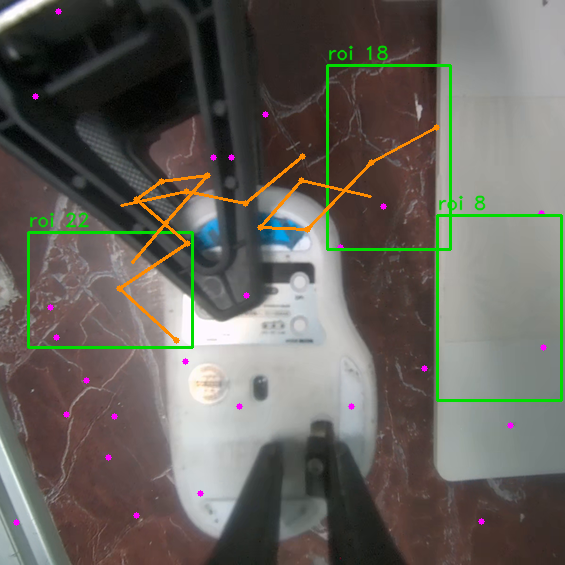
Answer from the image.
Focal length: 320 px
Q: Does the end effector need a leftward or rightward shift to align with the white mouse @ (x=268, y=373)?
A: Left
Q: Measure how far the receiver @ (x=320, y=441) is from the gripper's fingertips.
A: 9mm
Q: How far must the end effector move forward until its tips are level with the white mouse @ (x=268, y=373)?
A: 9mm
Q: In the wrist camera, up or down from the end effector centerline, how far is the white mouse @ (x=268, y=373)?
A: Up by 23mm
